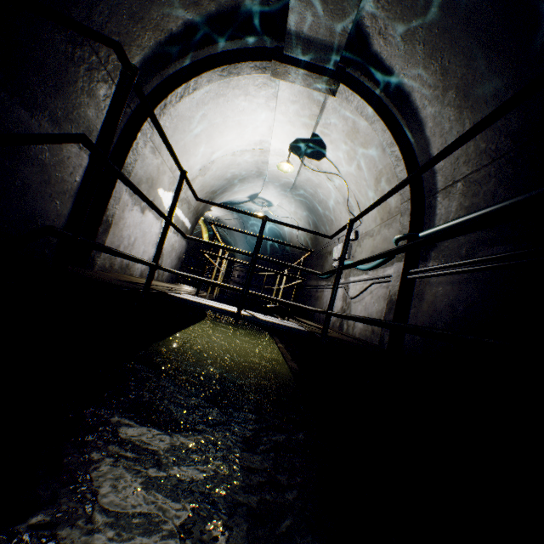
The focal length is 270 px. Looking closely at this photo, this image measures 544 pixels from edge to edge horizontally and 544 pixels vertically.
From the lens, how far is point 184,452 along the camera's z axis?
195cm

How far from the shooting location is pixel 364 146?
5.05 m

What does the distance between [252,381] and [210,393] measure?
39.5 inches

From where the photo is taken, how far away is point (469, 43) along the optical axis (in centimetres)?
279

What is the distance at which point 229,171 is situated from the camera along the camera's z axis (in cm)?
755

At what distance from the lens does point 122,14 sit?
2854 mm

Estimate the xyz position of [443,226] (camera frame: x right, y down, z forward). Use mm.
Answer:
(2056, -546, 3266)

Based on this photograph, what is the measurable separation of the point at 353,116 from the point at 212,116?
258cm

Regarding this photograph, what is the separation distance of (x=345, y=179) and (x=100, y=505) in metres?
6.41

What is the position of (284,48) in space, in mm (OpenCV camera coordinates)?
(176, -3205, 3893)

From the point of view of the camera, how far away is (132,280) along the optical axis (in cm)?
387

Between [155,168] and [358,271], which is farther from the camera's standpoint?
[358,271]

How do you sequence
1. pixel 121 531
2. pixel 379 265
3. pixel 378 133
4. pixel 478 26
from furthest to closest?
pixel 379 265, pixel 378 133, pixel 478 26, pixel 121 531

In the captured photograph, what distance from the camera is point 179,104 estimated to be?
14.6 feet

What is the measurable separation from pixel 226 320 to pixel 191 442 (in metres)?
9.35

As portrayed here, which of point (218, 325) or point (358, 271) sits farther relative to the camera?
point (218, 325)

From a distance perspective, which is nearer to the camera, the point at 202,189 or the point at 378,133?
the point at 378,133

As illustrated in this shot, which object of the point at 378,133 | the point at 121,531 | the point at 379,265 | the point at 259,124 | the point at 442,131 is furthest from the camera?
the point at 259,124

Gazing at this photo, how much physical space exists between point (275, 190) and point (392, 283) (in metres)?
5.82

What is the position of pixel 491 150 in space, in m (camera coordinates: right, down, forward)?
(2.33, -1.28, 2.88)

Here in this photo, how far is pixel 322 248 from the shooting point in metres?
9.05

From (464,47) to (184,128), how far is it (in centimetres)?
421

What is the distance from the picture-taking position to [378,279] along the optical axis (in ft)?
16.1
